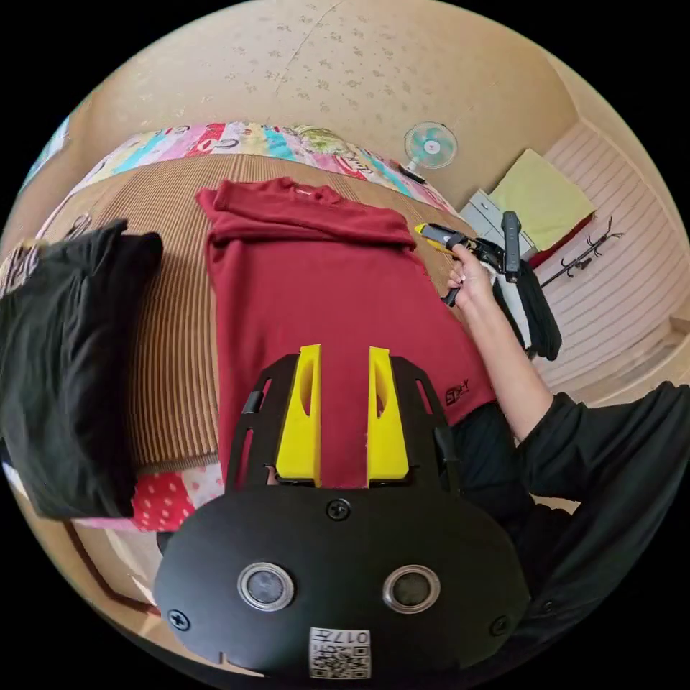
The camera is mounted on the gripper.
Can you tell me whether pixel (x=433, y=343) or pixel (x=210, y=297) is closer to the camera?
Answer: pixel (x=210, y=297)
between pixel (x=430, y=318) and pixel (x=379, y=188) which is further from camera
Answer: pixel (x=379, y=188)
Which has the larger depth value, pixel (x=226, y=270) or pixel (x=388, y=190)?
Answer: pixel (x=388, y=190)
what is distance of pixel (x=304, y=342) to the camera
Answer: 0.26 m
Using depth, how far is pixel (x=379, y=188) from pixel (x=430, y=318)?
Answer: 0.70 m
